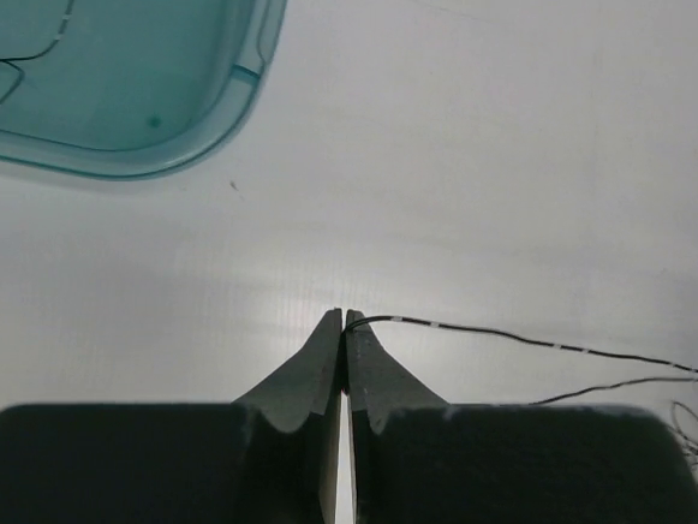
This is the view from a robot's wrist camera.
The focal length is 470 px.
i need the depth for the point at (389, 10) approx. 0.377 m
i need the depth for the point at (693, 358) approx. 0.424 m
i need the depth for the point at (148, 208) approx. 0.319 m
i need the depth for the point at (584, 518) approx. 0.028 m
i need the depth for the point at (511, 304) approx. 0.382 m
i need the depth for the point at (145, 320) approx. 0.313 m
